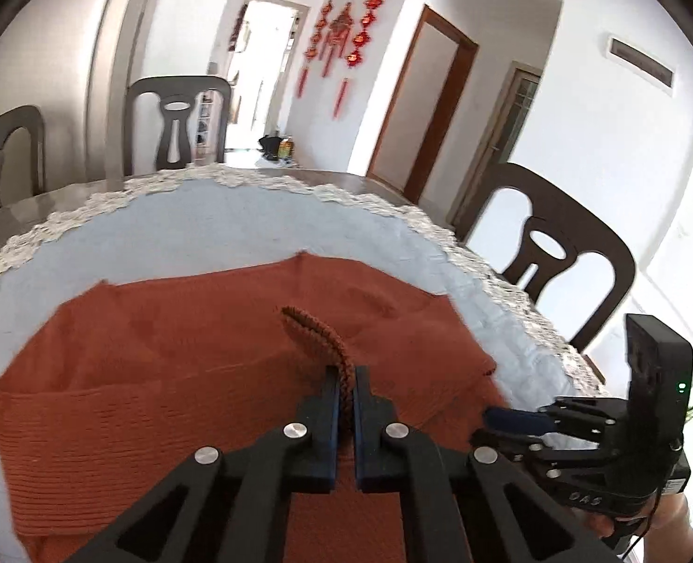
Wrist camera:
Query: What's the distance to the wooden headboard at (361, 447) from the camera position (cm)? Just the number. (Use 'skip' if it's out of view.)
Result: skip
Query: Which object, the surface at (268, 114) or the surface at (136, 355), has more distance to the camera?
Result: surface at (268, 114)
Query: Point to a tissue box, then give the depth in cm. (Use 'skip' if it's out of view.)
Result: skip
Query: Give a pixel on a rust-orange ribbed knit sweater, and its distance along the optical axis in cm. (Use 'skip' if it's out of view.)
Result: (161, 351), 15.6 cm
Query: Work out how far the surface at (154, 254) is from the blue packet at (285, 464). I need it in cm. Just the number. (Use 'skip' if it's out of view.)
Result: skip
